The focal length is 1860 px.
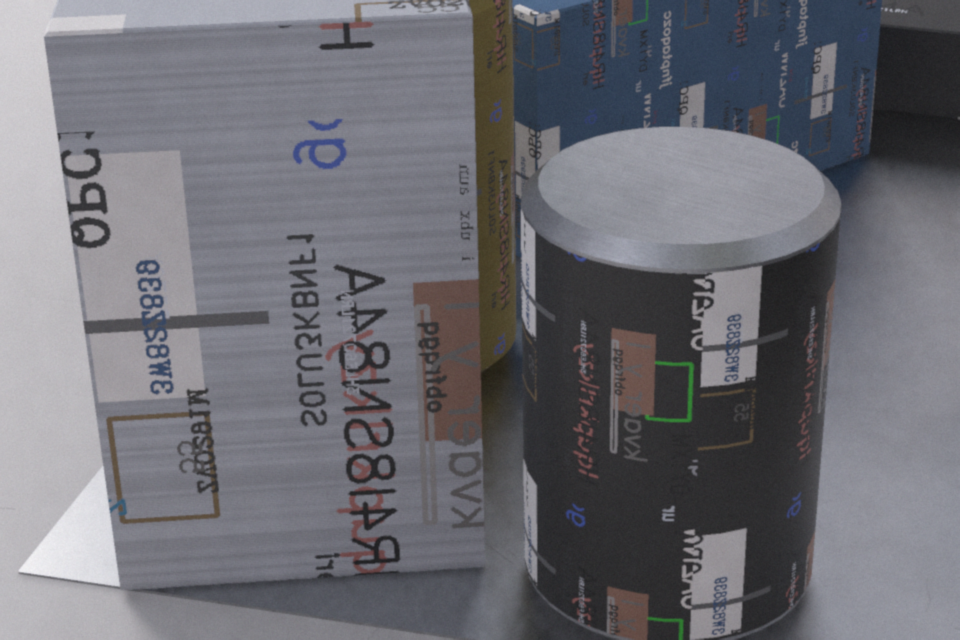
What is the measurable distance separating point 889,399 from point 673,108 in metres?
0.142

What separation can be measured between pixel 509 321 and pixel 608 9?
0.374 feet

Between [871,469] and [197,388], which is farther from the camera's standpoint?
[871,469]

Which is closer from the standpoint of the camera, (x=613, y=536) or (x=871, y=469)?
(x=613, y=536)

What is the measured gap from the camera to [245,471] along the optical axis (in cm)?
46.4

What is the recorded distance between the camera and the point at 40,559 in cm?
49.2

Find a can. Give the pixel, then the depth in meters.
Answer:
(675, 379), 0.413 meters

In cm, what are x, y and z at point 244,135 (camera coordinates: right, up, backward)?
(-5.3, 4.2, -42.1)

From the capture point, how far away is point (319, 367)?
0.451 meters

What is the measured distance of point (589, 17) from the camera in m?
0.604

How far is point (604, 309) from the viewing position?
1.346 ft

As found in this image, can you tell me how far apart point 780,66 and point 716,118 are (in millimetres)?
32

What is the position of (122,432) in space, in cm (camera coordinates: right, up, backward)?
(-8.8, -2.8, -45.6)

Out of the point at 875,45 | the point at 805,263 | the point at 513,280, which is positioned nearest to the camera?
the point at 805,263

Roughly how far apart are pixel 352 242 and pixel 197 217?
36 mm

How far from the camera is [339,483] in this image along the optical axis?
0.468 meters

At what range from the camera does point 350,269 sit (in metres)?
0.440

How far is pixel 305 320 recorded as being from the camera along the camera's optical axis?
0.445 m
